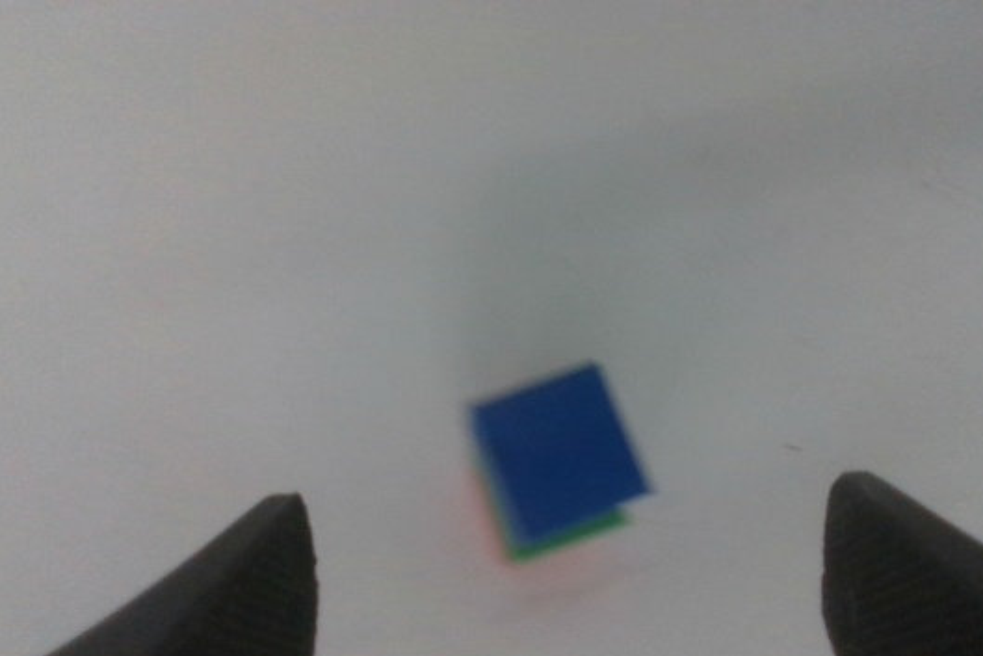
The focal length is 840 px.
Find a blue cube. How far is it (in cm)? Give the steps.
Position in the image: (563, 474)
Edge pixels: (489, 481), (625, 432)
Size in the image = √((625 − 489)² + (481 − 432)²) = 145 px
Actual size ≈ 4.7 cm
Depth = focal length × actual size ÷ size in the image = 840 × 4.7 ÷ 145 = 27.2 cm
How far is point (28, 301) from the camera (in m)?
0.417
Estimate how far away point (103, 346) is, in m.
0.416
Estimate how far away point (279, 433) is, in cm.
41.7
